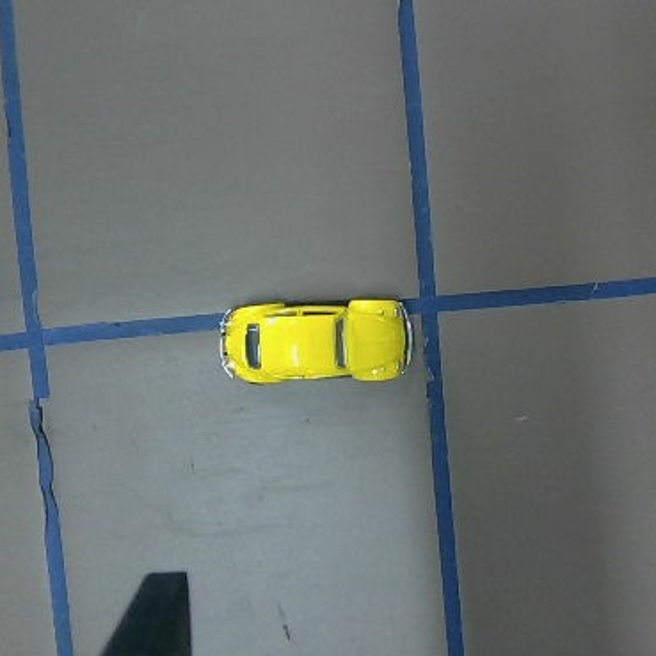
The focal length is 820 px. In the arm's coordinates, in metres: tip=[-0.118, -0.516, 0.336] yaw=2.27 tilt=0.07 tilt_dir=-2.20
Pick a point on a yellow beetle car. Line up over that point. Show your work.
Yellow beetle car: at (278, 342)
Going straight down, the gripper lands at: (402, 374)
Gap right in the image ≈ -0.070 m
Gap up in the image ≈ 0.022 m
Image right, in the arm's axes = (cos(yaw), sin(yaw)) = (cos(2.27), sin(2.27)) = (-0.644, 0.765)
Image up, in the arm's axes = (-sin(yaw), cos(yaw)) = (-0.765, -0.644)
Move = gap right · image right + gap up · image up = -0.070 · (-0.644, 0.765) + 0.022 · (-0.765, -0.644) = (0.028, -0.068) m
New position = tip + move = (-0.118, -0.516) + (0.028, -0.068) = (-0.090, -0.584) m
Length of the move = √(0.028² + (-0.068)²) = 0.074 m
Lined up before moving (within 0.02 m)? 0.074 ≥ 0.02, so no
